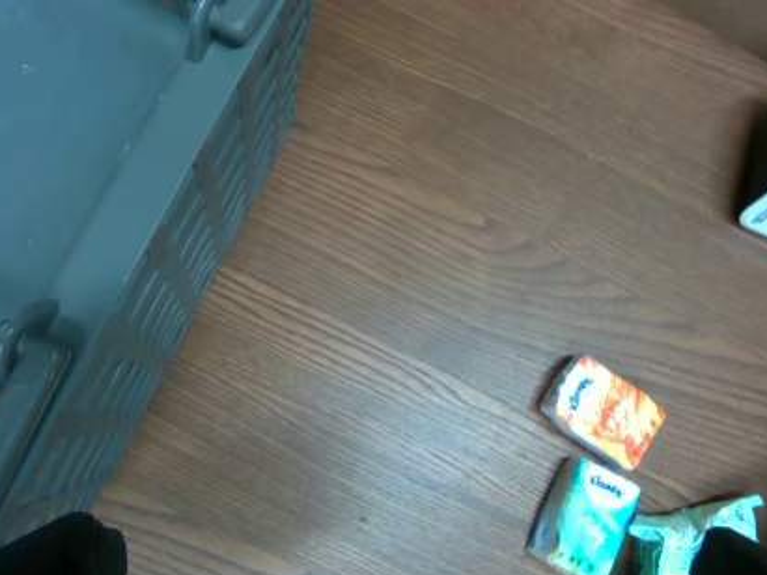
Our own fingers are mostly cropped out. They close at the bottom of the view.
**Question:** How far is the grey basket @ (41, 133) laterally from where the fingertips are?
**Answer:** Left by 23.7cm

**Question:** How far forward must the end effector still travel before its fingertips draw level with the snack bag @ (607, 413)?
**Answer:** 28.5cm

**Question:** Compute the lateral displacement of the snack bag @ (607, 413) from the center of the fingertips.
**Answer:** Right by 14.1cm

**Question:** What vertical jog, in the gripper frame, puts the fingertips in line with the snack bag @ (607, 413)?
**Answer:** Down by 16.0cm

